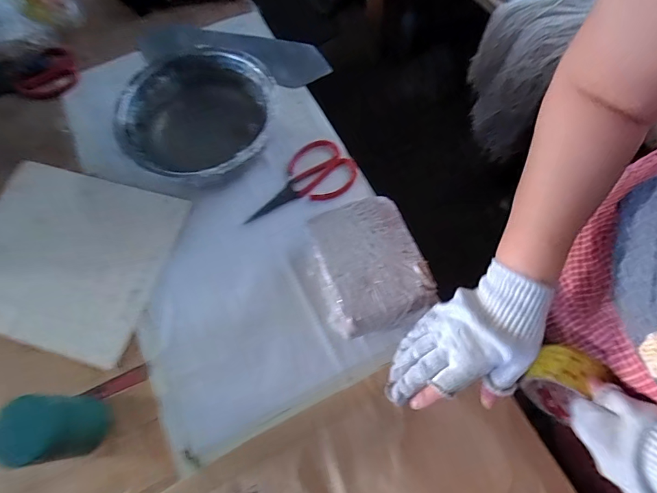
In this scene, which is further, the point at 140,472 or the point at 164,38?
the point at 164,38

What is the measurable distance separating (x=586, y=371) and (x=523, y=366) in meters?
0.09

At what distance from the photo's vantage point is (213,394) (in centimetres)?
44.9

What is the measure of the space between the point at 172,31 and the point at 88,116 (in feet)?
0.73

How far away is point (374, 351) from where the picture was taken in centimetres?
45.9

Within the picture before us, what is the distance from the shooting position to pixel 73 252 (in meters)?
0.55

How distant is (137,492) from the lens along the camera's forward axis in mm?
414

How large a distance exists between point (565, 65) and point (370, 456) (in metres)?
0.42

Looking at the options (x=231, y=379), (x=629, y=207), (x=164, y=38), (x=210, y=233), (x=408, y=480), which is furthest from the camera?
(x=164, y=38)

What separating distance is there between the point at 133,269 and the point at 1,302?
0.17 metres

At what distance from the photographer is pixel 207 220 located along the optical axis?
54.1 cm

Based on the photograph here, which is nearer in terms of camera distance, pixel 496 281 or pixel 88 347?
pixel 496 281

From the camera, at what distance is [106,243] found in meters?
0.54

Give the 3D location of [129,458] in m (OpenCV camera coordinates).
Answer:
(-0.221, 0.235, 0.427)

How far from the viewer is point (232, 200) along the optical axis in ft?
1.83

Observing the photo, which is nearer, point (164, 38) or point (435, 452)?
point (435, 452)

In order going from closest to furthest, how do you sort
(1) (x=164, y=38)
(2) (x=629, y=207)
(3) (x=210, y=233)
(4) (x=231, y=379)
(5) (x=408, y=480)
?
(2) (x=629, y=207)
(5) (x=408, y=480)
(4) (x=231, y=379)
(3) (x=210, y=233)
(1) (x=164, y=38)

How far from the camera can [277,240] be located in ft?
1.72

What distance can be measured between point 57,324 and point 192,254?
18.9 centimetres

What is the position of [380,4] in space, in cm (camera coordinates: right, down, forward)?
(18.5, -86.3, 137.2)

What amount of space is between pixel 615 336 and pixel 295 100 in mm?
530

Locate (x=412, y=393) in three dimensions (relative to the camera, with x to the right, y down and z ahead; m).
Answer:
(0.086, 0.151, 0.394)

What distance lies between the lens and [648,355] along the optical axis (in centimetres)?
31.2
